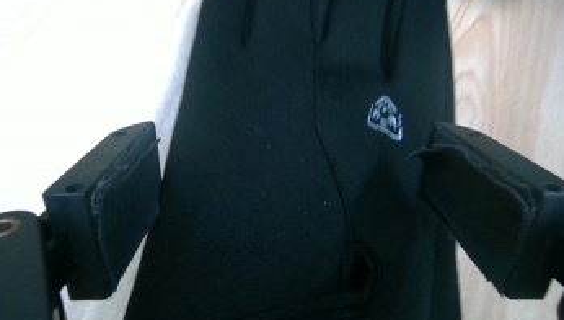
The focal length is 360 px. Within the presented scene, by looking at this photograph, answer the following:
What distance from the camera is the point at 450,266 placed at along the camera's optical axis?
12.3 centimetres

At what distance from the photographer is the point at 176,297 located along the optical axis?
101 millimetres

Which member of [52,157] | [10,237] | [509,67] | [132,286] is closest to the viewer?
[10,237]

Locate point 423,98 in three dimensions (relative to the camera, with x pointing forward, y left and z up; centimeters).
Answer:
(14.7, -5.8, 2.5)

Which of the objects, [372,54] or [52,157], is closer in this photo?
[52,157]

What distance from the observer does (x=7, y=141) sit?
0.122m

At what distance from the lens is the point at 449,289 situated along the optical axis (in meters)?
0.121

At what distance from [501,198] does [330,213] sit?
54 mm

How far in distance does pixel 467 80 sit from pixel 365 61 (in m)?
0.051

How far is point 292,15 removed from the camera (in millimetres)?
158

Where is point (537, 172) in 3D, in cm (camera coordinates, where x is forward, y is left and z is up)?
(7.6, -5.3, -0.2)

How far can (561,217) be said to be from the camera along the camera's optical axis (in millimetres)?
71

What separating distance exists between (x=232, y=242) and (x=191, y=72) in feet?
0.220

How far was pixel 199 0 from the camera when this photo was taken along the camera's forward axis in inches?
6.02

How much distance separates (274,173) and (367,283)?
46mm

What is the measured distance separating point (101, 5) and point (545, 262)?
0.559 ft

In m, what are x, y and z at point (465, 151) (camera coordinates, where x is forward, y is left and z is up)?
(0.088, -0.045, 0.002)

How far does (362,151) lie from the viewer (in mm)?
134

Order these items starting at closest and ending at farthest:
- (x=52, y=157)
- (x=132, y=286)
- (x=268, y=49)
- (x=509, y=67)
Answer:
(x=132, y=286) → (x=52, y=157) → (x=268, y=49) → (x=509, y=67)

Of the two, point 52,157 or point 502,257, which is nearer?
point 502,257

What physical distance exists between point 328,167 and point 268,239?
0.035m

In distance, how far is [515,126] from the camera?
0.164m

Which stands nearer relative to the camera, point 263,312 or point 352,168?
point 263,312
